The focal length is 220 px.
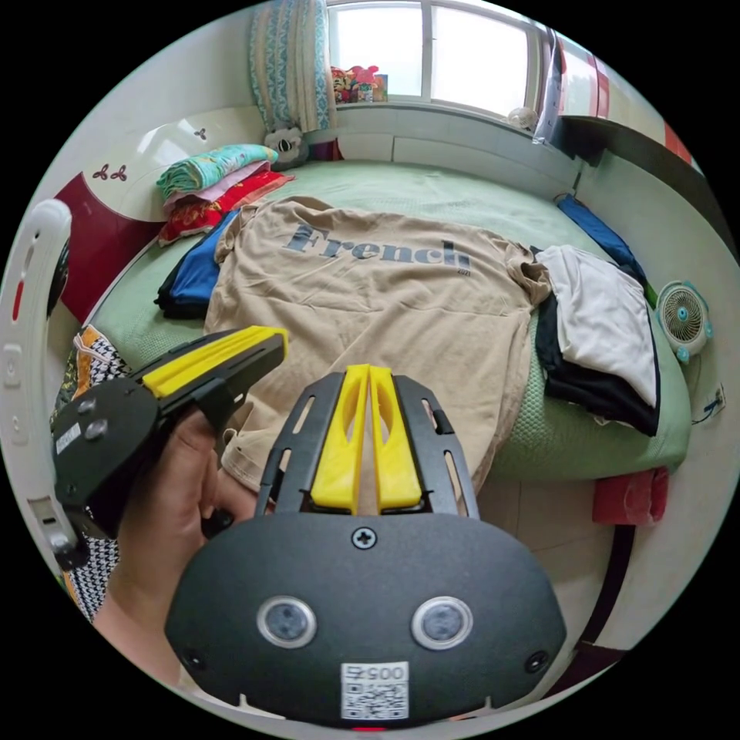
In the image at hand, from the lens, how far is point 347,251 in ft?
1.437

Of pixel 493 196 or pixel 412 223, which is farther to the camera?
pixel 493 196

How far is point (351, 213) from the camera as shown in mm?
459

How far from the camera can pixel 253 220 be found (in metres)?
0.398

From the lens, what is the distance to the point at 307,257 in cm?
41.2

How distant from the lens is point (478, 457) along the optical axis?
225 millimetres

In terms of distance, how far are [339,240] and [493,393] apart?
0.460 meters

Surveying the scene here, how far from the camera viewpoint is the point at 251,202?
28.62 inches

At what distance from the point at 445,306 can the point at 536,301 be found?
0.635 feet

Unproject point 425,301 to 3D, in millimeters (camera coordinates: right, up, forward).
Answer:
(94, 131, 369)

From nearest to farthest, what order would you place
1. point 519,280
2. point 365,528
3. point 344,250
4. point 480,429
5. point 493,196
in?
point 365,528
point 480,429
point 519,280
point 344,250
point 493,196

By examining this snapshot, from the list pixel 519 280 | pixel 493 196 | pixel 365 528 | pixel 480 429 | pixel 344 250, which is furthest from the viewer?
pixel 493 196

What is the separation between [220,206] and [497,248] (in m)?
1.044

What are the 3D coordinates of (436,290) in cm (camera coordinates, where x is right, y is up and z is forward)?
(12.0, 15.9, 38.2)

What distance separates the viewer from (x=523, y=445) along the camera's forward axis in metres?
0.269

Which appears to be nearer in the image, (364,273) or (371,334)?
(371,334)

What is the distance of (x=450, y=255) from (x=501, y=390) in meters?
0.335

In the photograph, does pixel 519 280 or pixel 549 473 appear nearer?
pixel 549 473

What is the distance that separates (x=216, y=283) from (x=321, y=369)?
310mm

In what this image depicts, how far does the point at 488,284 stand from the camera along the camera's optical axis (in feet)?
1.263

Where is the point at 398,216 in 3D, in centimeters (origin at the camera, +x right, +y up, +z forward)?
(6.5, 41.4, 48.2)

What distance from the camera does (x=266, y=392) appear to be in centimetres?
31.9

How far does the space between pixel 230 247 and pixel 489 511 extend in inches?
42.71
